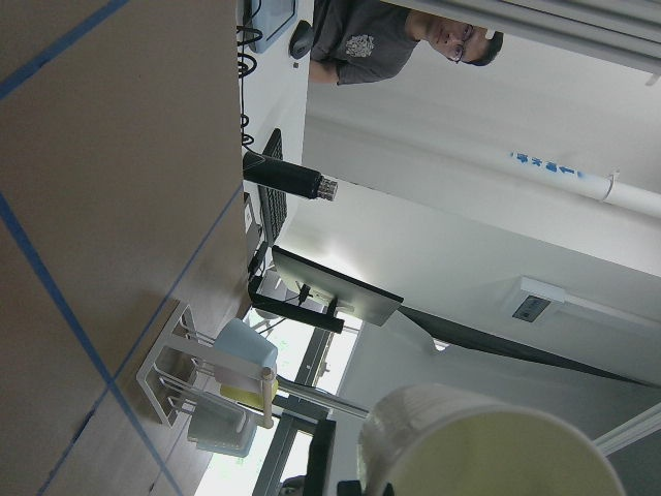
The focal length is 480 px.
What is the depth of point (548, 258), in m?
2.435
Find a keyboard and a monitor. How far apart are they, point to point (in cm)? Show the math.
Keyboard: at (274, 200), depth ≈ 141.8 cm
Monitor: at (356, 299), depth ≈ 117.0 cm
Difference in the image plane ≈ 35.1 cm
Depth difference = 141.8 - 117.0 = 24.8 cm
Straight-line distance = sqrt(difference in the image plane^2 + depth difference^2) = sqrt(35.1^2 + 24.8^2) = 43.0 cm
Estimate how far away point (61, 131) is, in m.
0.380
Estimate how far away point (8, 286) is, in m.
0.375
